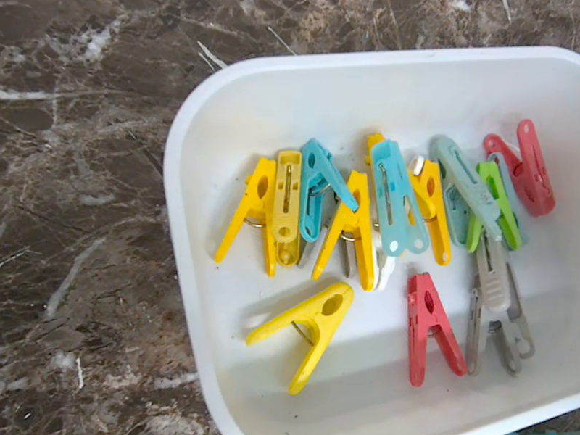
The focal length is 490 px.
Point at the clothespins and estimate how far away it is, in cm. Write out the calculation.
Pixel: (400, 205)
Opposite edges: (391, 139), (407, 251)
Apparent size = √((407 − 391)² + (251 − 139)²) = 113 px
Physical size ≈ 5.3 cm
Depth = focal length × physical size ÷ apparent size = 490 × 5.3 ÷ 113 = 23.0 cm
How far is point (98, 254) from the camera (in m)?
0.228
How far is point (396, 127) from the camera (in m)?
0.274
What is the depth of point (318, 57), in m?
0.207
